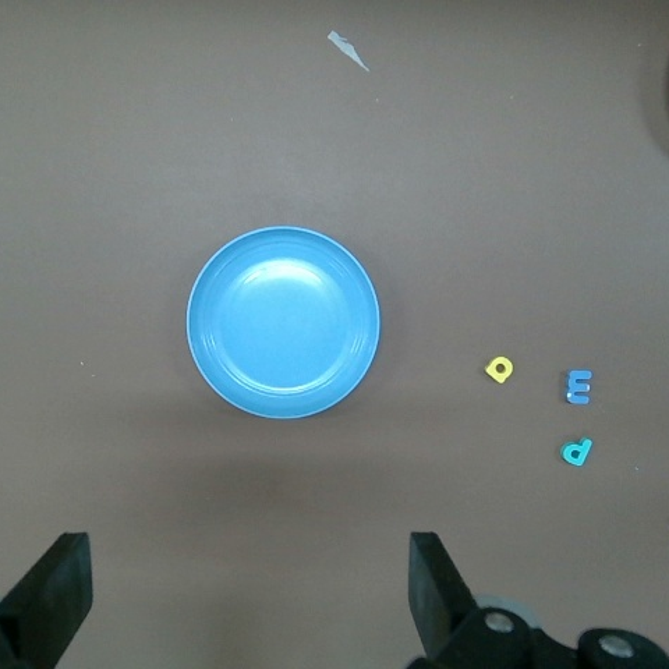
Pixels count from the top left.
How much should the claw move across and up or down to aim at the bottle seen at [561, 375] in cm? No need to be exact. not in view
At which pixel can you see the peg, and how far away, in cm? not in this picture
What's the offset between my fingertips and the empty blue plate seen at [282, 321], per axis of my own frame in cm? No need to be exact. right 1 / up 5 / forward 41
